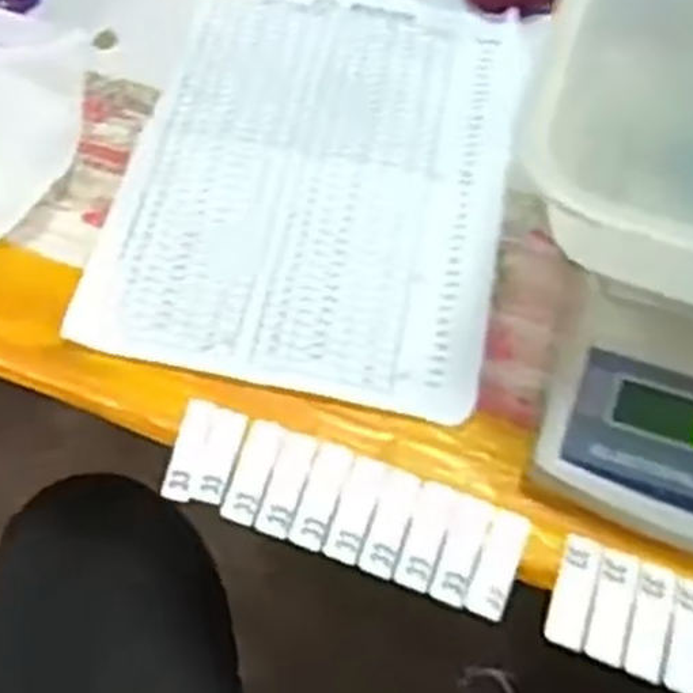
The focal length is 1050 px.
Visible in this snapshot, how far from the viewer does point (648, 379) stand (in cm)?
48.4

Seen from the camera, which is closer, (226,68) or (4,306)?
(4,306)

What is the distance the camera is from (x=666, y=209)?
20.24 inches

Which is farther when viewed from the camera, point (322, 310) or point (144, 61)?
point (144, 61)

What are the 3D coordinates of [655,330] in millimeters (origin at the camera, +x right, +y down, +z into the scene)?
(141, -8, 489)

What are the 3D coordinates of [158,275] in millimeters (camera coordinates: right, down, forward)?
(-98, -37, 541)

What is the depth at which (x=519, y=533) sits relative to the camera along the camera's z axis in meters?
0.488

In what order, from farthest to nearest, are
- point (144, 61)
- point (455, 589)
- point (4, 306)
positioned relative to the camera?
point (144, 61) > point (4, 306) > point (455, 589)

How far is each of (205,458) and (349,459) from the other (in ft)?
0.223

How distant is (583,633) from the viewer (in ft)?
1.547

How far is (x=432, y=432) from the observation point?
0.509 meters

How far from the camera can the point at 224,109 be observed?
60.7 centimetres

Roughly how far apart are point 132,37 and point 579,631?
425 mm

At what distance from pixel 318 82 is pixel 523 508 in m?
0.285

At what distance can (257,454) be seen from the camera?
1.638 ft

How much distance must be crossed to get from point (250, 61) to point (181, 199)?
0.385 feet

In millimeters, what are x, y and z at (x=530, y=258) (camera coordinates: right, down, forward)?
(98, -47, 564)

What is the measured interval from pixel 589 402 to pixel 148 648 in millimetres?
239

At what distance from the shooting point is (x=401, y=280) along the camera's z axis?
55.5 cm

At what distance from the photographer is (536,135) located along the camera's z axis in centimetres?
43.0

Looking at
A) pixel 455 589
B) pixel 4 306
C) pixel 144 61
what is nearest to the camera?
pixel 455 589

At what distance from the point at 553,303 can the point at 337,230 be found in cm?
12.1

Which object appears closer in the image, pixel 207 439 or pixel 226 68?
pixel 207 439
